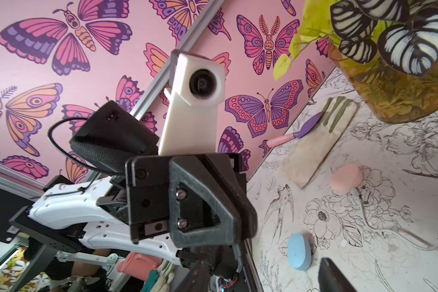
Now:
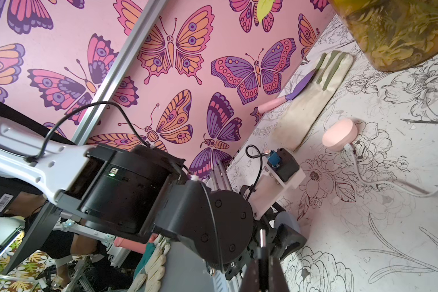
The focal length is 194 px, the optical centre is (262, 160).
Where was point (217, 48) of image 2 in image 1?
[231, 88]
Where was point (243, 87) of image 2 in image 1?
[253, 122]
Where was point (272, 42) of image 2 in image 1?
[281, 83]
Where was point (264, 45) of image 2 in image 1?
[274, 85]
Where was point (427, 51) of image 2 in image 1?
[424, 109]
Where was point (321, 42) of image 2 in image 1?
[327, 86]
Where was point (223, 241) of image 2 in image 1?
moved
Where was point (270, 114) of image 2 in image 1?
[278, 149]
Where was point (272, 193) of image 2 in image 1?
moved
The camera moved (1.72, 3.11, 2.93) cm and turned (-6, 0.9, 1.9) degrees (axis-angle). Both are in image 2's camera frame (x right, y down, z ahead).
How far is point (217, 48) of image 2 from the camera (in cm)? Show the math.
In image 1: (231, 88)
Lens distortion: small, but non-square pixels can throw off triangulation
Depth by eye ≈ 59.4 cm
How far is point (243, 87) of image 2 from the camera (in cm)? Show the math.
In image 1: (253, 122)
Lens distortion: small, but non-square pixels can throw off triangulation
Depth by eye ≈ 66.5 cm
